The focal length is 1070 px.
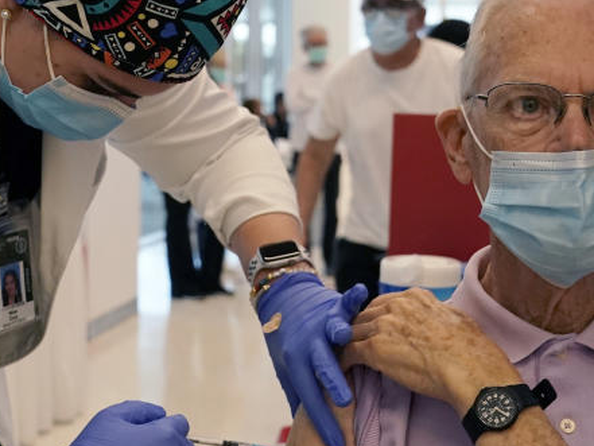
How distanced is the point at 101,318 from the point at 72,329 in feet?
5.10

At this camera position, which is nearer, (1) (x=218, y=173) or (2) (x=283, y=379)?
(2) (x=283, y=379)

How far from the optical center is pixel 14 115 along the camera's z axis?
1.40 m

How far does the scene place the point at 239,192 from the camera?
1.60m

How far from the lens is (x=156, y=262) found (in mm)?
8591

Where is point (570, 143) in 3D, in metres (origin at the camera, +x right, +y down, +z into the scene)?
(0.30, -0.09, 1.23)

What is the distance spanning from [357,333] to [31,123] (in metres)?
0.47

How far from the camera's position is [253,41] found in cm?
1152

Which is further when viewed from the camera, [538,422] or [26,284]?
[26,284]

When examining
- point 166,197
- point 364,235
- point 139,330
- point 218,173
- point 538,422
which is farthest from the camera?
point 166,197

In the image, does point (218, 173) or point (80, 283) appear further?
point (80, 283)

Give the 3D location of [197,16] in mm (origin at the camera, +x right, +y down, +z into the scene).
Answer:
(-108, -222, 1150)

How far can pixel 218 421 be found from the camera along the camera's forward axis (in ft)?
13.1

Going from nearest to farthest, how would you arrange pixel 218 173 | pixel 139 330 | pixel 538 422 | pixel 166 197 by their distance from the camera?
pixel 538 422
pixel 218 173
pixel 139 330
pixel 166 197

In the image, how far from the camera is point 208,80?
1.64m

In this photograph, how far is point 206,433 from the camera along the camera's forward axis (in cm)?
382

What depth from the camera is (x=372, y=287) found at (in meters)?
3.54

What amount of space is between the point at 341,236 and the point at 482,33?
2578mm

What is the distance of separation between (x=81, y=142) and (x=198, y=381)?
3.21m

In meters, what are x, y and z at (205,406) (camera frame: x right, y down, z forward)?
(-0.36, 0.72, 4.21)

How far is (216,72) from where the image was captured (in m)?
6.88

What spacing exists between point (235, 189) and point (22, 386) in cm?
216

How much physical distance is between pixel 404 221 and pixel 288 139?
6.46 m
